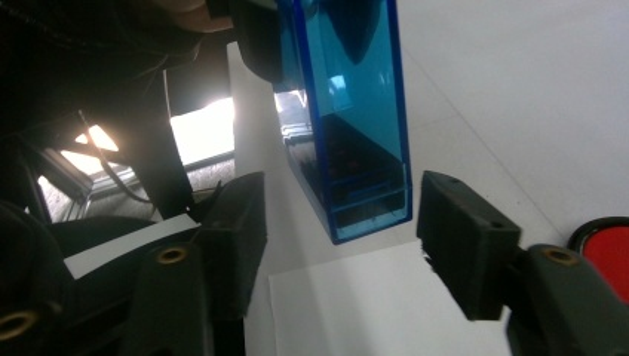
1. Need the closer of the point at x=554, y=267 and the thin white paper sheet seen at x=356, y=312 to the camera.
The point at x=554, y=267.
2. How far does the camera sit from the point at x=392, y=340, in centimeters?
17.4 cm.
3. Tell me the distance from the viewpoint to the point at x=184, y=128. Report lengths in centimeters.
131.1 cm.
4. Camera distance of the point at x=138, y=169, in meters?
0.428 m.
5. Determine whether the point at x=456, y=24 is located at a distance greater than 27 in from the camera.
Nope.
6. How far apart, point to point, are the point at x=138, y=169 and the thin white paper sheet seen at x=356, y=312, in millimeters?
364 mm.
